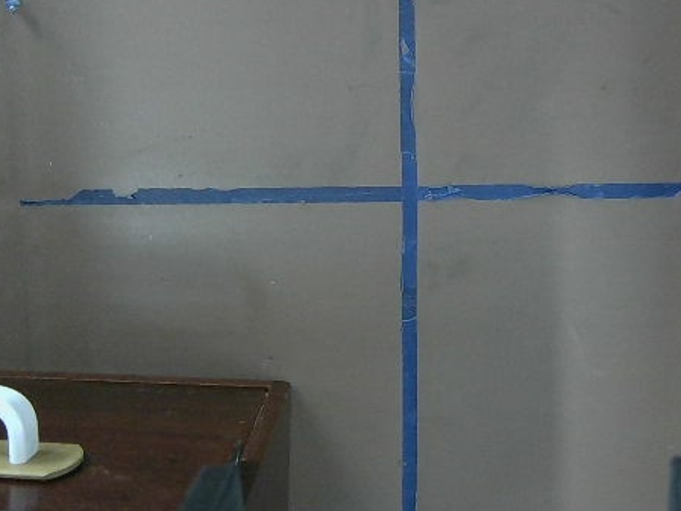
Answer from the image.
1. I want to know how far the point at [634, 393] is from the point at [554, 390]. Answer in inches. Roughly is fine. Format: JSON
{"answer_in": 2}
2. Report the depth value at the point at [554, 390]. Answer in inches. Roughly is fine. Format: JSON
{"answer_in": 18}
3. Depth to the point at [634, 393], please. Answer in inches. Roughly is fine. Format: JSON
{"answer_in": 18}
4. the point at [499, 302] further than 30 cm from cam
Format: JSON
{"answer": true}
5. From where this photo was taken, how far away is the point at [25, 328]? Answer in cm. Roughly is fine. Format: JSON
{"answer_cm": 48}
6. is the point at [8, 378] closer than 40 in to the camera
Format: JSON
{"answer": true}
